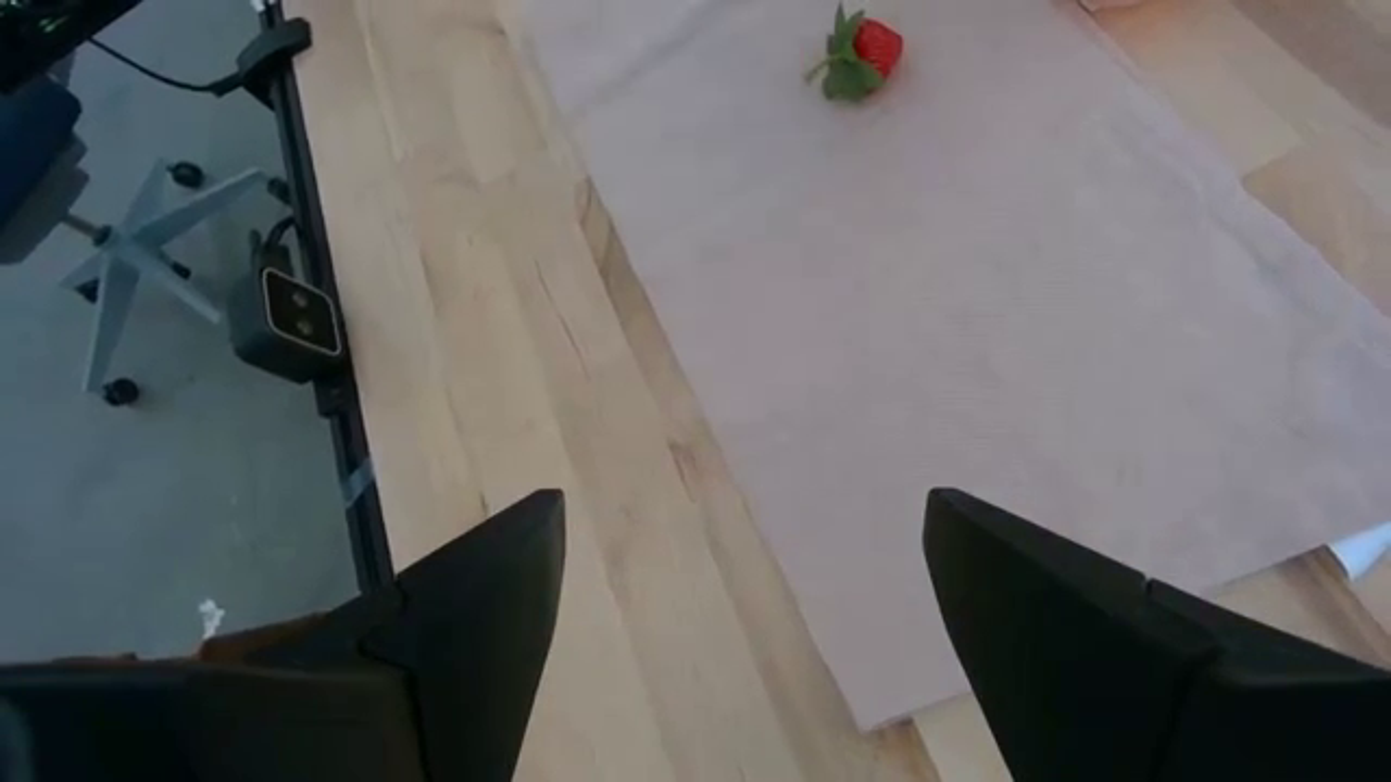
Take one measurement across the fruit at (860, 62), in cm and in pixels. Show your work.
Physical size ≈ 3.1 cm
Opposite edges: (826, 46), (887, 75)
Size in pixels = √((887 − 826)² + (75 − 46)²) = 68 px
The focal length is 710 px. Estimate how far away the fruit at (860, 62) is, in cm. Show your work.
Distance from the camera = focal length × physical size / size in pixels = 710 × 3.1 / 68 = 32.4 cm
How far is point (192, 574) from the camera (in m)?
1.527
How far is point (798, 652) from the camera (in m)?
0.275
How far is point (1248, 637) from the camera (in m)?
0.063
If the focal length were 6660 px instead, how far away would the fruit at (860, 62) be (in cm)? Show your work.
Distance from the camera = focal length × physical size / size in pixels = 6660 × 3.1 / 68 = 303.6 cm
